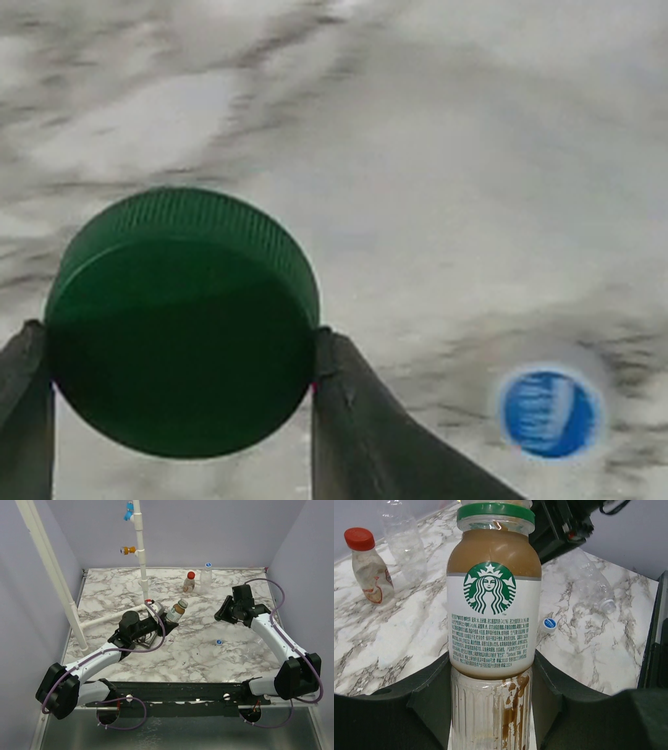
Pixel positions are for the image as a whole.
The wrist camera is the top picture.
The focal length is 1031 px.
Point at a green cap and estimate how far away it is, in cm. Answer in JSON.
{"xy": [182, 323], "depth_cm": 14.6}
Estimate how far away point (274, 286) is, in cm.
14.3
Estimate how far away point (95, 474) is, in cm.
34.7
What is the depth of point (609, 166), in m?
0.255
